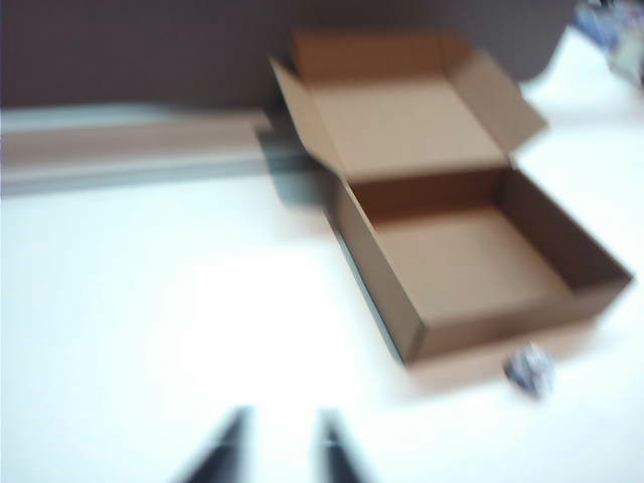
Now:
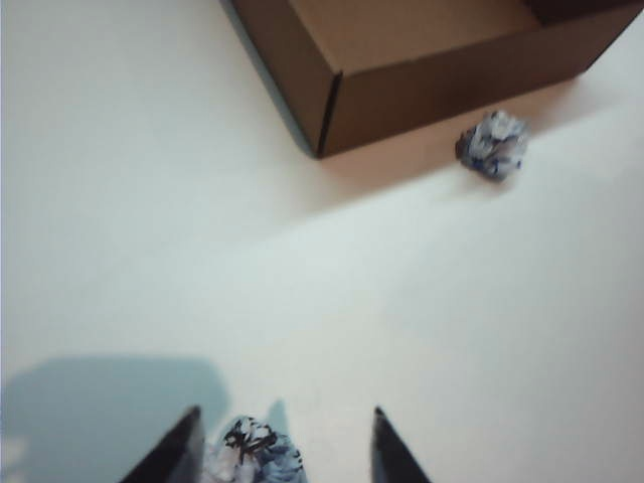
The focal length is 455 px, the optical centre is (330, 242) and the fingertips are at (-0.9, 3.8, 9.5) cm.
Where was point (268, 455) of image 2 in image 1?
out of view
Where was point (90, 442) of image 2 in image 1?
out of view
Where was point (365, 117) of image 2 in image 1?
[439, 341]
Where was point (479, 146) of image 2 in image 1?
[521, 372]
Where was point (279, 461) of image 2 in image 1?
out of view
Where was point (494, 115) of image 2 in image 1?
[529, 349]
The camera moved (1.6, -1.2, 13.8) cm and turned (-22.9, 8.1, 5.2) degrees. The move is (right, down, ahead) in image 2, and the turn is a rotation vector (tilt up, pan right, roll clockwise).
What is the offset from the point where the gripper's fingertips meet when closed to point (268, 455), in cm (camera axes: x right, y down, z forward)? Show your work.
Match in image 1: out of view, so can't triangulate
Depth by eye ≈ 17.1 cm
Right of the camera = (x - centre x) * depth / focal length = (268 - 330) * 17.1 / 455 = -2.3 cm
Down from the camera = (y - centre y) * depth / focal length = (455 - 242) * 17.1 / 455 = 8.0 cm
Offset = (right, down, depth) - fingertips = (-2.3, 8.0, 17.1) - (-0.9, 3.8, 9.5) = (-1.4, 4.2, 7.6) cm
If I closed now, would that point be between the fingertips? no
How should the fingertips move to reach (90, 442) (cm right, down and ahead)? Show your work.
Match in image 1: out of view, so can't triangulate
Depth by eye ≈ 18.0 cm
Right of the camera = (x - centre x) * depth / focal length = (90 - 330) * 18.0 / 455 = -9.5 cm
Down from the camera = (y - centre y) * depth / focal length = (442 - 242) * 18.0 / 455 = 7.9 cm
Offset = (right, down, depth) - fingertips = (-9.5, 7.9, 18.0) - (-0.9, 3.8, 9.5) = (-8.6, 4.1, 8.5) cm
If I closed now, would that point be between the fingertips? no
